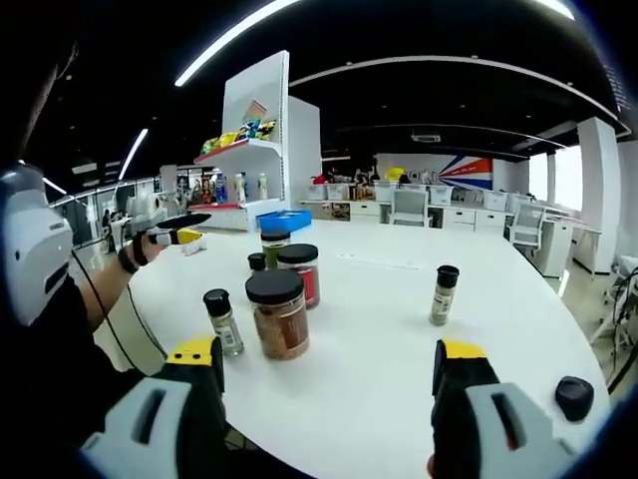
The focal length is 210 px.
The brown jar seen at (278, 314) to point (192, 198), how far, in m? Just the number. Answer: 5.198
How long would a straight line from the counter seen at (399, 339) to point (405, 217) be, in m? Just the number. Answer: 2.263
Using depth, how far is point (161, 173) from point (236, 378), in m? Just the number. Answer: 6.972
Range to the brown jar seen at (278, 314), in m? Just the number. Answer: 0.262
